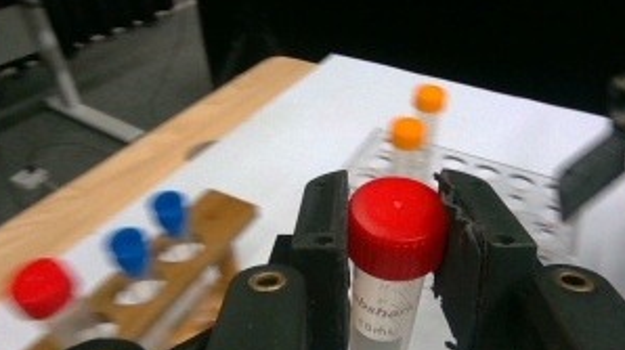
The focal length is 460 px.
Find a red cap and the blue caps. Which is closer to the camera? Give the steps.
Red cap: at (40, 286), depth ≈ 15.9 cm
Blue caps: at (128, 252), depth ≈ 18.7 cm
Comparison: 15.9 < 18.7
Closer: red cap
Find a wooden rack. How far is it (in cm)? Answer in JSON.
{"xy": [147, 279], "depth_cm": 21.3}
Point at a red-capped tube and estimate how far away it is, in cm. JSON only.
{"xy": [391, 288], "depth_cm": 9.1}
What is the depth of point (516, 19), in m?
0.991
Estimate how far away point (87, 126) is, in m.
1.579
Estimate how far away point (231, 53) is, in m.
1.494
